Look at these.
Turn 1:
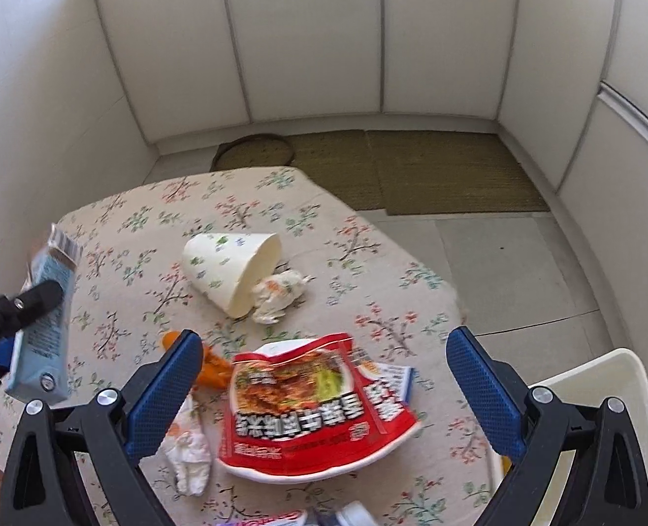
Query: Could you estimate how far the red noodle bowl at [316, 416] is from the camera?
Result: 6 inches
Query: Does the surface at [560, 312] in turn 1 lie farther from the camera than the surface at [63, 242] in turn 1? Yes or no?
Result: yes
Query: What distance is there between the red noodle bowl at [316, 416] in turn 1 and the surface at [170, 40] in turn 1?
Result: 36 inches
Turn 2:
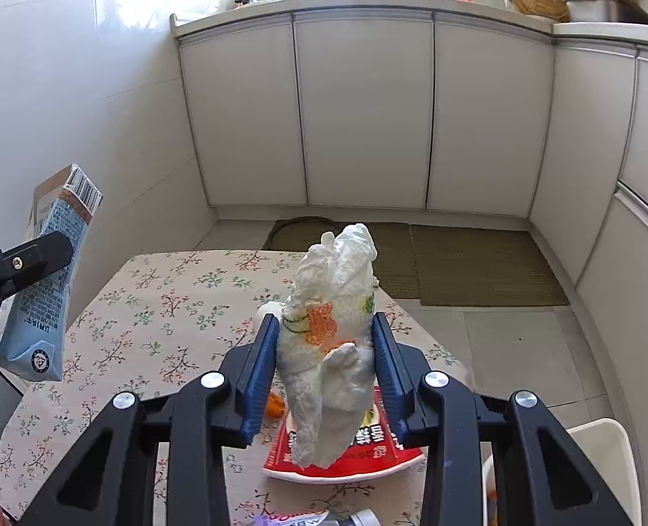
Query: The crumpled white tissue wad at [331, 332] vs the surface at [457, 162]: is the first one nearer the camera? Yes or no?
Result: yes
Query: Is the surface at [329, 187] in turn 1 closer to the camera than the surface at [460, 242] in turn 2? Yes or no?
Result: yes
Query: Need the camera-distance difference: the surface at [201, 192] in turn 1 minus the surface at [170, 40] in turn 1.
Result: -9 inches
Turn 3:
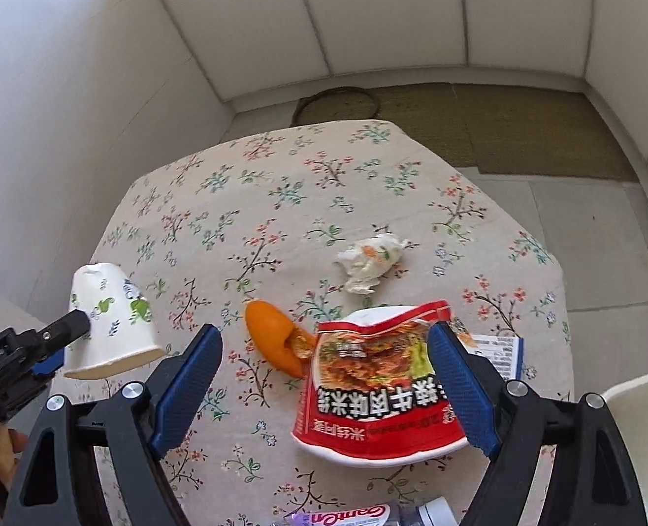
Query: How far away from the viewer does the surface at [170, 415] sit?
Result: 3 inches
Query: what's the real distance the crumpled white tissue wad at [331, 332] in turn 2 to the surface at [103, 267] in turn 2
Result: 29 inches
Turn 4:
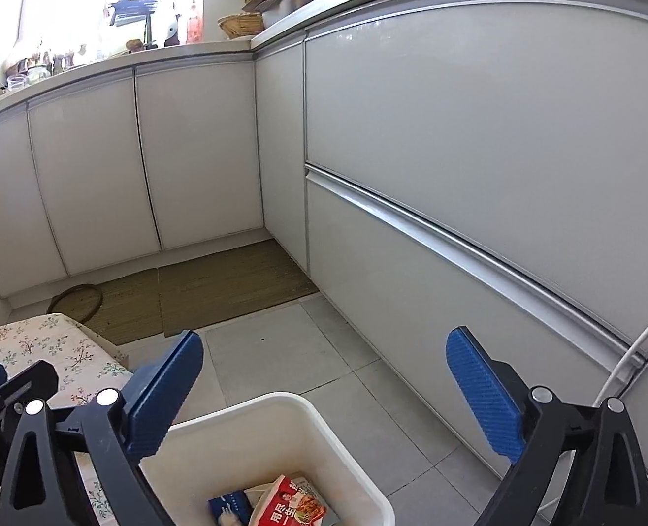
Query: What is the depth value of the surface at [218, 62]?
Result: 30 inches
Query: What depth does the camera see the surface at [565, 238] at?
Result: 9 inches
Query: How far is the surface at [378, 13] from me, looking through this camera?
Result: 13 inches
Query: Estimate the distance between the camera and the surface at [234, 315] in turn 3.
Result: 10 inches
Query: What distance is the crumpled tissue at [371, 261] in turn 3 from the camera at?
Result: 9 inches
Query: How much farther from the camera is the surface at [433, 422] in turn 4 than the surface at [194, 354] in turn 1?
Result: 17 inches
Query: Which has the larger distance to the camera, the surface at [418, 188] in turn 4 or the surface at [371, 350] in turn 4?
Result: the surface at [371, 350] in turn 4
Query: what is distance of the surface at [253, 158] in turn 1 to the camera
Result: 34 inches
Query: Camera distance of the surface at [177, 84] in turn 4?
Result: 29 inches
